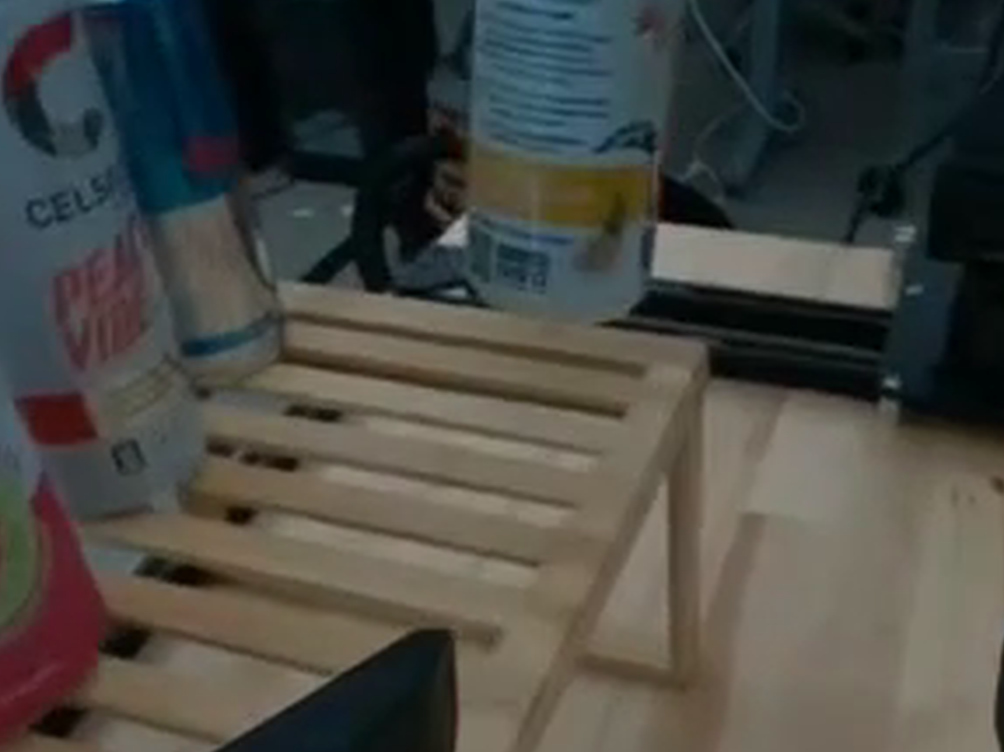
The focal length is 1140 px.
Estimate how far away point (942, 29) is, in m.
2.923
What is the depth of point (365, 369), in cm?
40.3
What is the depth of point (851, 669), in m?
0.505
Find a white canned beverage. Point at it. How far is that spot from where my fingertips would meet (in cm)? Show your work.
Where the fingertips would meet: pixel (742, 694), depth ≈ 11.0 cm
White canned beverage: pixel (578, 8), depth ≈ 28.6 cm
Ahead = object depth − fingertip depth = 28.6 − 11.0 = 17.6 cm
Right of the fingertips ≈ -2.5 cm
Down from the fingertips ≈ -14.3 cm
Distance = √(ahead² + right² + down²) = √(17.6² + (-2.5)² + (-14.3)²) = 22.8 cm
